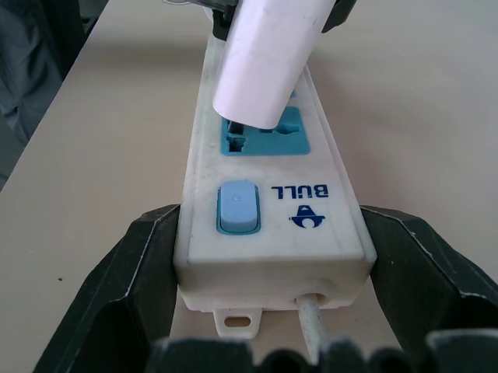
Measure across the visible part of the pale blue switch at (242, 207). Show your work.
True size ≈ 1.0 cm
Opposite edges: (219, 207), (257, 207)
Apparent size = 257 − 219 = 38 px
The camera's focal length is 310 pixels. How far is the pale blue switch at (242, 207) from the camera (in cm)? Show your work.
Depth = focal length × true size / apparent size = 310 × 1.0 / 38 = 8.2 cm
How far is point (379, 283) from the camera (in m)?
0.082
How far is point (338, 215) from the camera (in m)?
0.087
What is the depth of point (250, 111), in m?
0.098
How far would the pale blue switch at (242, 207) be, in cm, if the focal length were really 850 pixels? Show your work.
Depth = focal length × true size / apparent size = 850 × 1.0 / 38 = 22.4 cm
